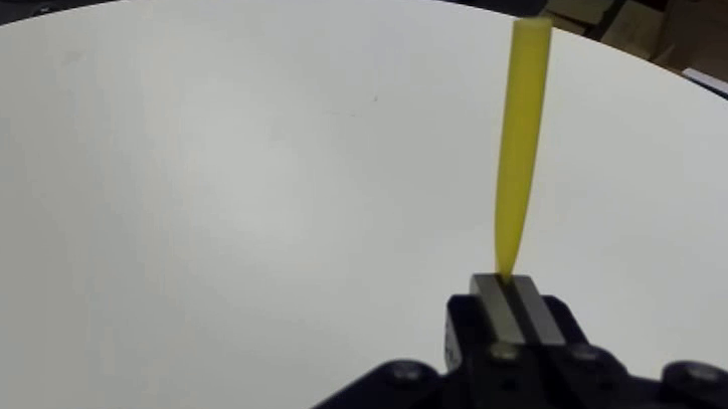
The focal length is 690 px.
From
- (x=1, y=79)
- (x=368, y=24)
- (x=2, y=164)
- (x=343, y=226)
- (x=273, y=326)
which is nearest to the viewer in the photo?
(x=273, y=326)

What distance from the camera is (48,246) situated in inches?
22.51

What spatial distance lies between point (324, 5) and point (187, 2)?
17.2 centimetres

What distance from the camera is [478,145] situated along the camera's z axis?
0.669 m

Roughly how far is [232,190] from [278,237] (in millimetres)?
76

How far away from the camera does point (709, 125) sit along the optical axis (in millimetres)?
692

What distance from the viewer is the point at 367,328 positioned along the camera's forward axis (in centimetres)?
51.1

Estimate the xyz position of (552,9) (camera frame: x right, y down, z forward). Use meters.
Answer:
(0.563, -0.580, 2.082)

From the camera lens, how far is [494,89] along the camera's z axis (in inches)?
29.03

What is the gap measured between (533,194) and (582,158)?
0.248ft

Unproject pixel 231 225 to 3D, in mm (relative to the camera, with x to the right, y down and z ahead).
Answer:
(-113, 19, 590)

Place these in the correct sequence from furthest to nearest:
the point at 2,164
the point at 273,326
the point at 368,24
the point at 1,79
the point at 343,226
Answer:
the point at 368,24, the point at 1,79, the point at 2,164, the point at 343,226, the point at 273,326

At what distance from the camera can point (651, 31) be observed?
195.8 centimetres

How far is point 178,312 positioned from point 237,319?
4.6cm

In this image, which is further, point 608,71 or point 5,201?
point 608,71

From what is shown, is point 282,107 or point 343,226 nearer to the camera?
point 343,226

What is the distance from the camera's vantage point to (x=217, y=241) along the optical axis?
57.6 centimetres

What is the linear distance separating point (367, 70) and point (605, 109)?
255 mm

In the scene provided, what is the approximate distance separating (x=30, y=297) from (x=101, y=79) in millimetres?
301

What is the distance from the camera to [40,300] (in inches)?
20.82

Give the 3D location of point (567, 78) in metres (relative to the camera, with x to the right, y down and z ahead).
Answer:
(0.221, -0.136, 0.753)

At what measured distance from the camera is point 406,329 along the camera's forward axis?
0.509 meters
